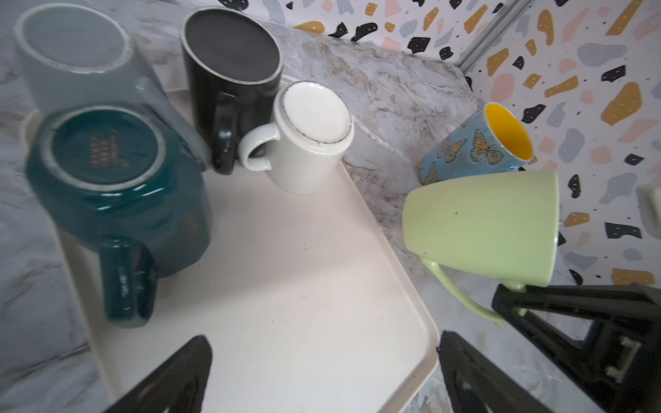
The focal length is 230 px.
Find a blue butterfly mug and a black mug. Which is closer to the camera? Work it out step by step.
Blue butterfly mug: at (490, 145), depth ≈ 27.0 cm
Black mug: at (232, 56), depth ≈ 18.1 cm
Depths: 18.1 < 27.0
Answer: black mug
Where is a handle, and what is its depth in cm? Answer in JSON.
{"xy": [129, 276], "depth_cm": 13.2}
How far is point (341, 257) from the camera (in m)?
0.26
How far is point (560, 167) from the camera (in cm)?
47.8
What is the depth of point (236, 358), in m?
0.19
